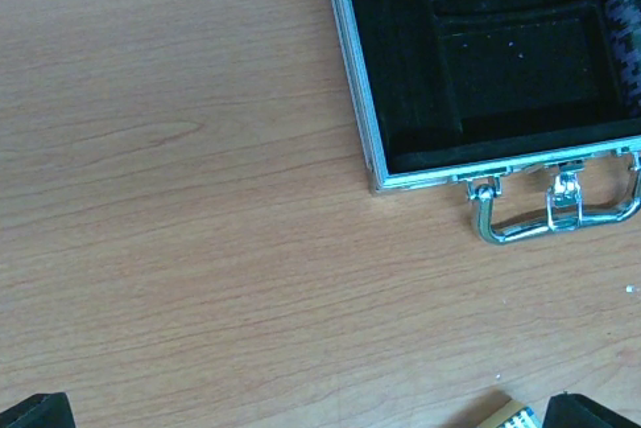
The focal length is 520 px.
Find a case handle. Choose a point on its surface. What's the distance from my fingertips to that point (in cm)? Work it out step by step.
Where the fingertips would meet: pixel (308, 425), depth ≈ 9.5 cm
Case handle: pixel (566, 215), depth ≈ 28.6 cm
Forward = object depth - fingertip depth = 28.6 - 9.5 = 19.1 cm
Right of the fingertips ≈ 14.5 cm
Down from the fingertips ≈ -4.8 cm
Distance = √(forward² + right² + down²) = √(19.1² + 14.5² + (-4.8)²) = 24.5 cm
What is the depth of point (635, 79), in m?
0.282
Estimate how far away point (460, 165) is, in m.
0.265
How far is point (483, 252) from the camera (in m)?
0.295
